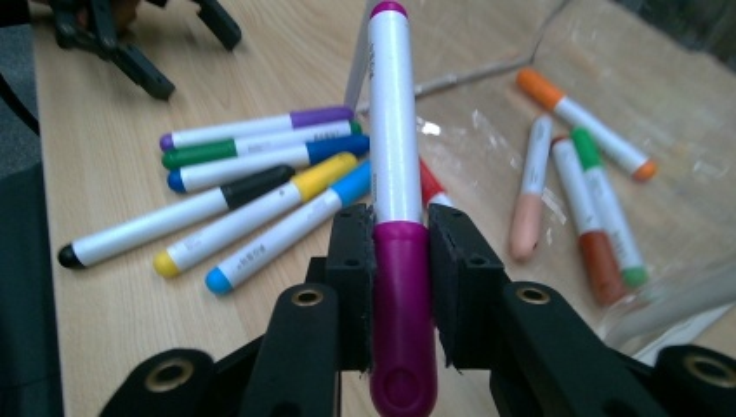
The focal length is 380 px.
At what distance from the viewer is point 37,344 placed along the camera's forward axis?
0.25 metres

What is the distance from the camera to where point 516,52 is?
0.37 m

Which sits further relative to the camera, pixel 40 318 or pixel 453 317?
pixel 40 318

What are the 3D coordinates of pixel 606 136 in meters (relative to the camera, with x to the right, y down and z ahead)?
(0.185, -0.056, 0.290)

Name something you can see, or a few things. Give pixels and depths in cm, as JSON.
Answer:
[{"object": "magenta cap", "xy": [400, 261], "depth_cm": 9.4}]

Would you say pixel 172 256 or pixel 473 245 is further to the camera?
pixel 172 256

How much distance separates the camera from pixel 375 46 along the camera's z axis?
16.0cm

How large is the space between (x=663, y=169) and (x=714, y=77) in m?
0.17

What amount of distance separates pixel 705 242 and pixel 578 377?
11.28 inches

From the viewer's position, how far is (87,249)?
200 mm

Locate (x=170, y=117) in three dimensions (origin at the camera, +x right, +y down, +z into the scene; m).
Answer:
(-0.148, -0.069, 0.283)

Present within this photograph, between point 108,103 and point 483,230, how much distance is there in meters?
0.29

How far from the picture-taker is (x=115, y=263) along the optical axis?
21.1 cm

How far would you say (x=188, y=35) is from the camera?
1.138 feet

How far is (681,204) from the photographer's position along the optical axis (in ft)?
0.89

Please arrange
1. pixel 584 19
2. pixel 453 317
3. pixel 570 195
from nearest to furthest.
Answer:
1. pixel 453 317
2. pixel 570 195
3. pixel 584 19

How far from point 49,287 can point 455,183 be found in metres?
0.31

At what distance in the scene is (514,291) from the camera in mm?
71
